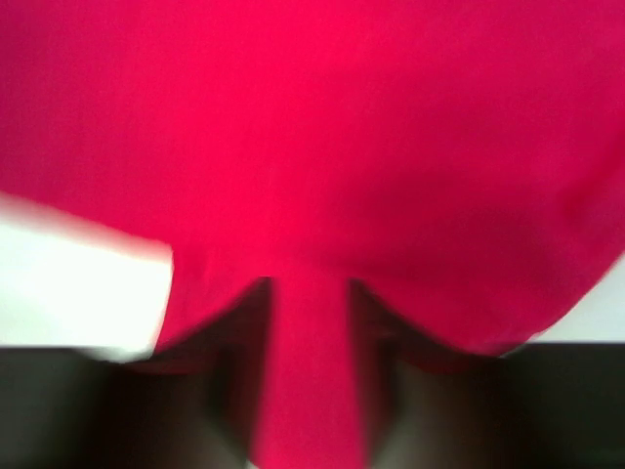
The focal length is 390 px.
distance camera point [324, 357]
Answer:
~9.1 in
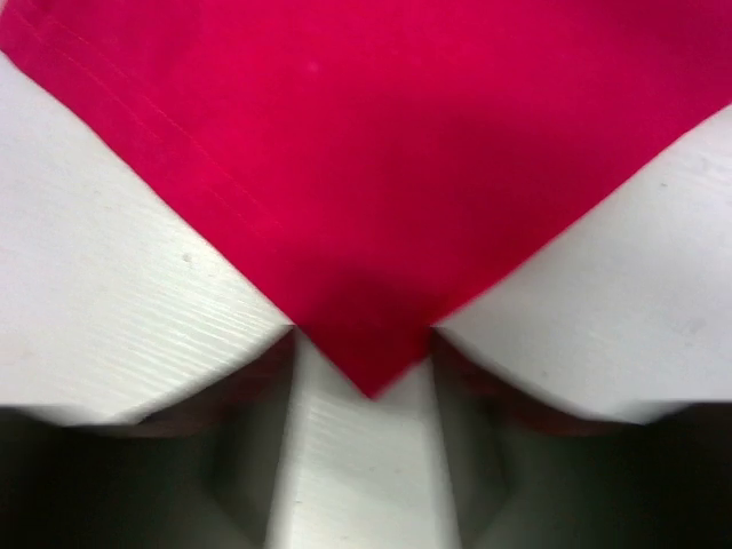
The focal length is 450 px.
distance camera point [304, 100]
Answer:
~5.2 in
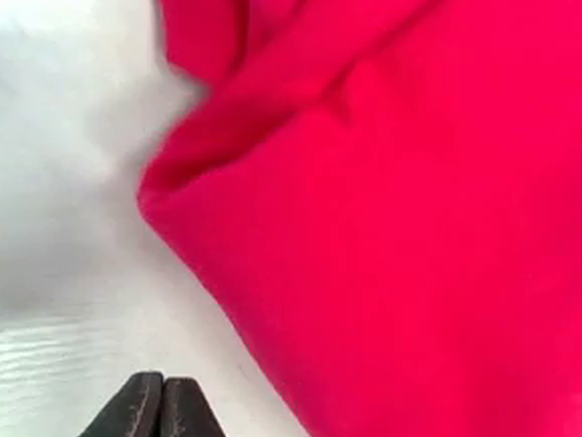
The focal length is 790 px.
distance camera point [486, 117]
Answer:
~8.2 in
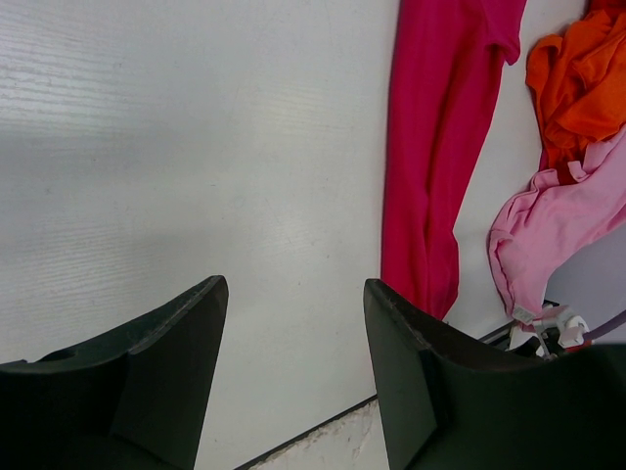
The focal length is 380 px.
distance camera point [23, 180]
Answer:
~8.3 in
